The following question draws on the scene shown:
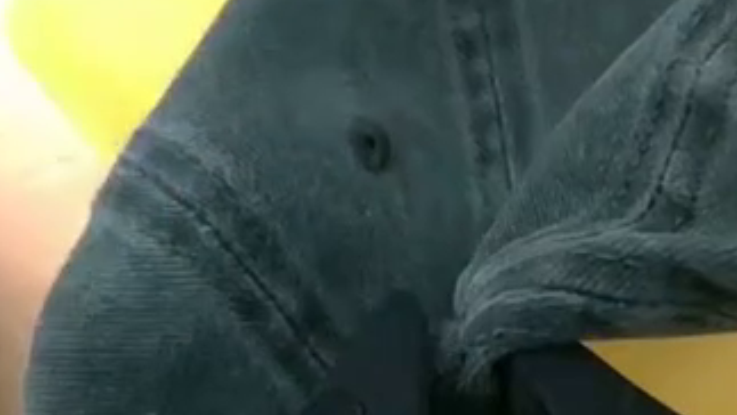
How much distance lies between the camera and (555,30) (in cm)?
13.9

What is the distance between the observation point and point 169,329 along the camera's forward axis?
0.375 feet

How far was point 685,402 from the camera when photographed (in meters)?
0.186

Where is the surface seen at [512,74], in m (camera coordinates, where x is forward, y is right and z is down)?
(0.138, 0.027, -0.025)

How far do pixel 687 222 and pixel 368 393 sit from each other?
61mm

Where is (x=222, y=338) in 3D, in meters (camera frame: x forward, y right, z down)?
(0.115, -0.023, 0.020)

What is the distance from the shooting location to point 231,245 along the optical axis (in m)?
0.118

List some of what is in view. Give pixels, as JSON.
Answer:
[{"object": "dark grey cap", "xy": [603, 78]}]

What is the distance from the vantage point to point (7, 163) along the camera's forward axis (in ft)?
0.935

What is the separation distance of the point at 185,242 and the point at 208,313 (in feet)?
0.039

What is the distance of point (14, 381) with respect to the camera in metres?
0.269

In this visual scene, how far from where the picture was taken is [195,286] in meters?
0.116

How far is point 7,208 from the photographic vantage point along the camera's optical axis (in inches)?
11.11
